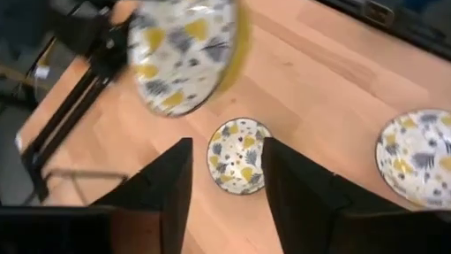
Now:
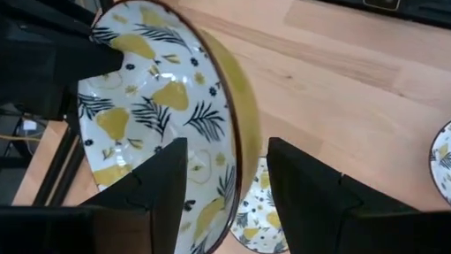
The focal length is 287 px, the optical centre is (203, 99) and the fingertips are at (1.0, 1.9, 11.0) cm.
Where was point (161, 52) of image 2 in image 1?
out of view
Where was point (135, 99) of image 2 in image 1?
[173, 25]
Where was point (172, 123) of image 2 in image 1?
[193, 48]
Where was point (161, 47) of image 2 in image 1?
out of view
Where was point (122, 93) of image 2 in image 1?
[165, 19]
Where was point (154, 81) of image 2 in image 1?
[188, 16]
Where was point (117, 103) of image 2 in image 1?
[161, 24]
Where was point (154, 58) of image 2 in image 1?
out of view
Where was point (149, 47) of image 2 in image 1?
out of view
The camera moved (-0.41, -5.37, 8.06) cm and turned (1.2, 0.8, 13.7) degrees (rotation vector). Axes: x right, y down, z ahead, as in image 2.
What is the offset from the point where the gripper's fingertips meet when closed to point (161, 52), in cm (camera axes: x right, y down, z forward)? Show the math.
Match in image 1: out of view, so can't triangulate
Estimated depth ~ 16.0 cm
Right of the camera = (x - centre x) * depth / focal length = (161 - 203) * 16.0 / 287 = -2.3 cm
Down from the camera = (y - centre y) * depth / focal length = (52 - 99) * 16.0 / 287 = -2.6 cm
From the fingertips = (right, down, depth) - fingertips = (-2.3, -2.6, 16.0) - (1.0, 1.9, 11.0) = (-3.3, -4.5, 5.0) cm
Is that point where the fingertips would close? no
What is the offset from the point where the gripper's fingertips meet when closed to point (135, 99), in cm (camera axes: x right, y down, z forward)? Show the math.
Match in image 1: (173, 25)
Lens distortion: small
Without the rotation = (173, 25) rotated by (-1.2, -0.8, -13.7) degrees = (153, 41)
Parallax in y = 41 - 99 = -58 px
Pixels from centre = 41 - 99 = -58 px
Depth = (focal length * move down - pixels from centre * move ahead) / parallax = (287 * (-5.37) - (-58) * 8.06) / (-58) = (-1541.19 - (-467.48)) / (-58) = -1073.71 / (-58) = 18.5 cm
Right of the camera = (x - centre x) * depth / focal length = (135 - 203) * 18.5 / 287 = -4.4 cm
Down from the camera = (y - centre y) * depth / focal length = (99 - 99) * 18.5 / 287 = 0.0 cm
From the fingertips = (right, down, depth) - fingertips = (-4.4, 0.0, 18.5) - (1.0, 1.9, 11.0) = (-5.4, -1.9, 7.5) cm
Is that point where the fingertips would close? no
